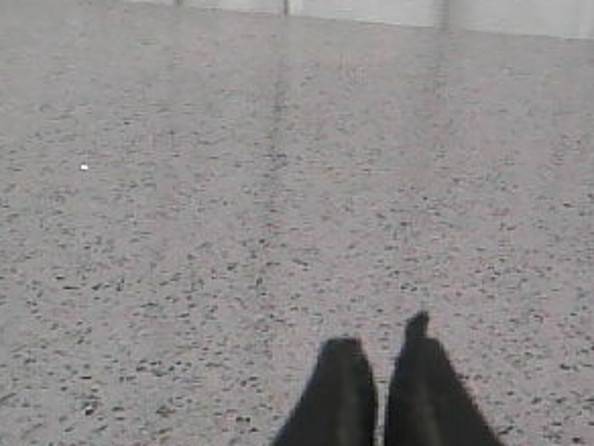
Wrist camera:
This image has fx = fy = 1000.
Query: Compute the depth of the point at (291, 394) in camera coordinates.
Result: 28.7 centimeters
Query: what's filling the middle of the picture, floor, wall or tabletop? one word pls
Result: Tabletop
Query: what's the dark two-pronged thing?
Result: That looks like the robot's own gripper fingers.
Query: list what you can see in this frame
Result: A speckled grey surface, a pair of dark gripper fingers and a pale strip behind the surface.
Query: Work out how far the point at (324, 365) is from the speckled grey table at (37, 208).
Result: 29.9 centimeters
